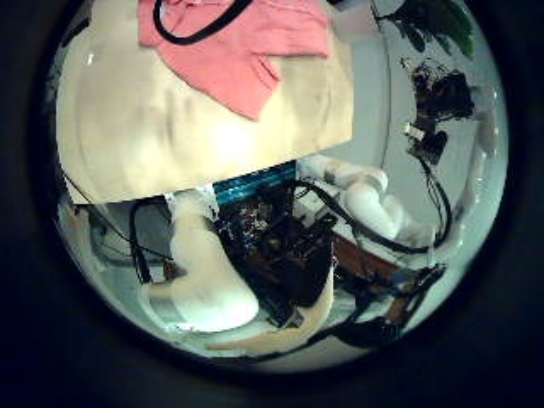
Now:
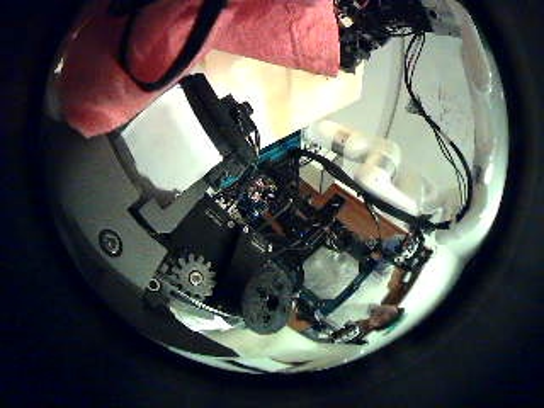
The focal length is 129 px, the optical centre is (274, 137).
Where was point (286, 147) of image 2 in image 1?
[282, 177]
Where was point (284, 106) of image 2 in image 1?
[284, 137]
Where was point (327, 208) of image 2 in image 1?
[319, 224]
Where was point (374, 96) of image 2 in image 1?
[365, 138]
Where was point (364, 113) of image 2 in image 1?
[357, 155]
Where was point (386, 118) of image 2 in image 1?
[378, 158]
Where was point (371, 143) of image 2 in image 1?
[358, 169]
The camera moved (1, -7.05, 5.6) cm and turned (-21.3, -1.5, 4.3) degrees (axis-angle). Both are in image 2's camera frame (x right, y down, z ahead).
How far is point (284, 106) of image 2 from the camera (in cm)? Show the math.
Match in image 1: (284, 137)
Lens distortion: small
With the camera's turn undone = (284, 137) rotated by (21.3, 1.5, -4.3) degrees = (286, 86)
Parallax in y = 86 - 106 = -20 px
Pixels from centre = 86 - 137 = -51 px
Depth = (focal length * move down - pixels from centre * move ahead) / parallax = (129 * (-7.05) - (-51) * 5.6) / (-20) = (-909.45 - (-285.6)) / (-20) = -623.85 / (-20) = 31.2 cm
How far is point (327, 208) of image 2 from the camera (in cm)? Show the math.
Match in image 1: (319, 224)
Lens distortion: too large to triangulate
Depth by eye ~ 24.7 cm
